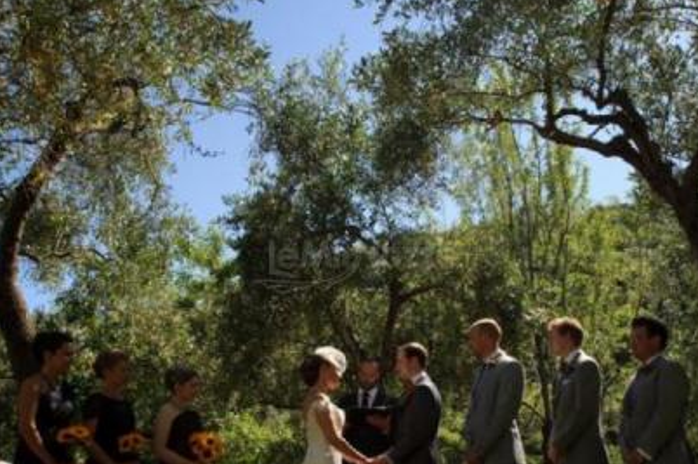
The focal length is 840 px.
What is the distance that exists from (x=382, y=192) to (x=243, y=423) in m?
9.26

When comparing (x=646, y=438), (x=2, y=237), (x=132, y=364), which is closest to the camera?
(x=646, y=438)

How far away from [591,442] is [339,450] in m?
2.19

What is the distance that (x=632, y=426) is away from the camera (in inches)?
265

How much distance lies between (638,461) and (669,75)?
19.7 ft

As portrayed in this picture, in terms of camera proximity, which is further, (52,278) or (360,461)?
(52,278)

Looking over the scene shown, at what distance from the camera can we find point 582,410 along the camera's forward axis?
6828mm

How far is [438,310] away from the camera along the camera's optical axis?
14070mm

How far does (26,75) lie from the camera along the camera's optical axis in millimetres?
7164

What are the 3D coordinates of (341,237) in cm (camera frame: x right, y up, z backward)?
(-12, -9, -1302)

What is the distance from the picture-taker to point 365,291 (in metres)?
13.2

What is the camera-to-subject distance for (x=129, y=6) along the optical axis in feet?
24.5

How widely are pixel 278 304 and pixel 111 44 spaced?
6446 millimetres

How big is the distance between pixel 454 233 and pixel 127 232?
5.41 m

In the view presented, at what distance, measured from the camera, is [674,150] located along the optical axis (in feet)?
36.5

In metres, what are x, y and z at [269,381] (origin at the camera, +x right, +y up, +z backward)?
(-1.40, -2.65, -14.75)

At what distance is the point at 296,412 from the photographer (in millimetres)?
17739

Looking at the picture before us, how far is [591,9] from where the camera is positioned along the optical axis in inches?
393

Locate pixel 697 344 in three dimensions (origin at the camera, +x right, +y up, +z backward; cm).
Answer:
(603, -196, -1430)

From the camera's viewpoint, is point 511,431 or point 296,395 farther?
point 296,395

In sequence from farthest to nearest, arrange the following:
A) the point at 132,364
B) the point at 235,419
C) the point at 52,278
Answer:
1. the point at 235,419
2. the point at 132,364
3. the point at 52,278

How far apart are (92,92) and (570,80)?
5376 millimetres

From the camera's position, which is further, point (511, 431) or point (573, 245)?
point (573, 245)
